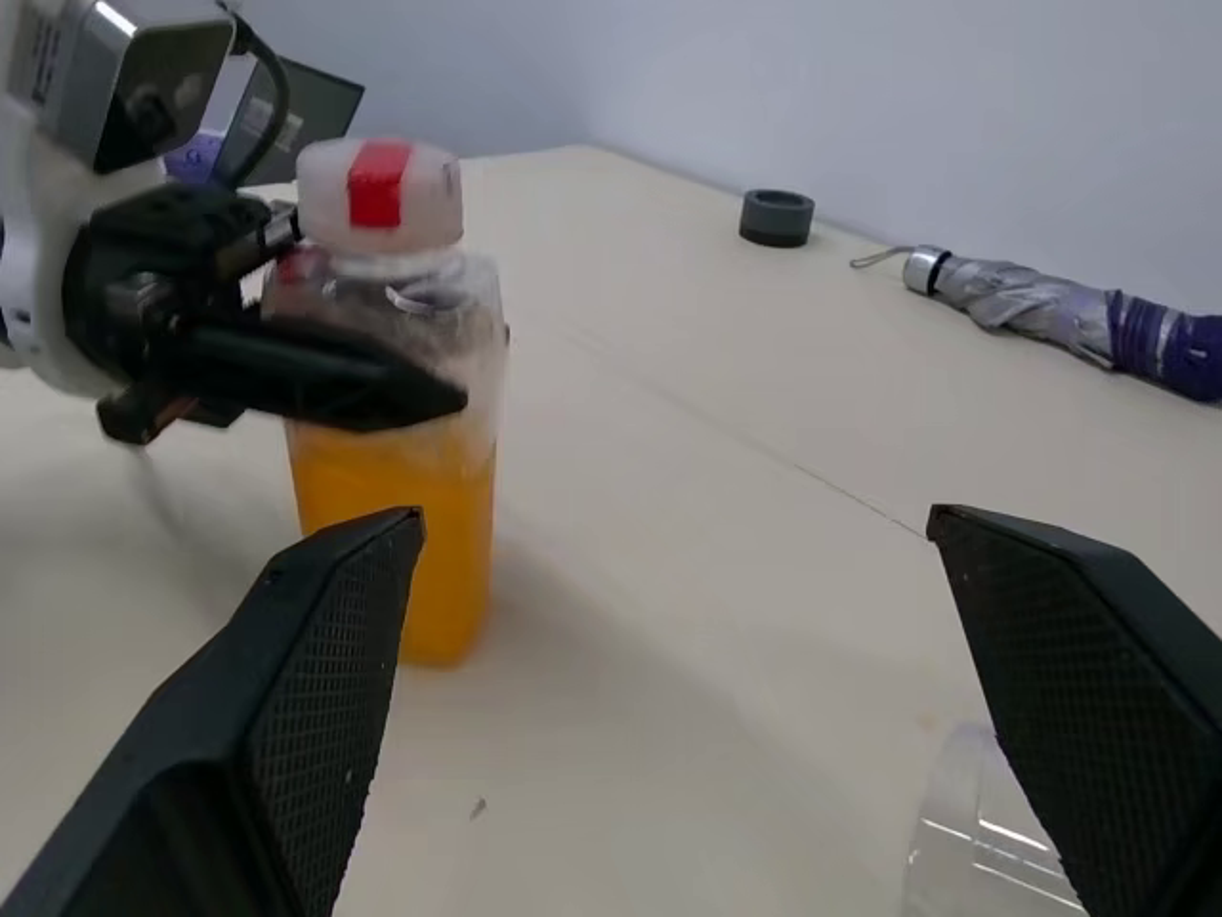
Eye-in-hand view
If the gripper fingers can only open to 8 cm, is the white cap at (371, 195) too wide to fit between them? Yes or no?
no
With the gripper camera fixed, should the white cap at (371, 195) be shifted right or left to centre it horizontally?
right
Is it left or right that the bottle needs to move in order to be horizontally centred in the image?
right
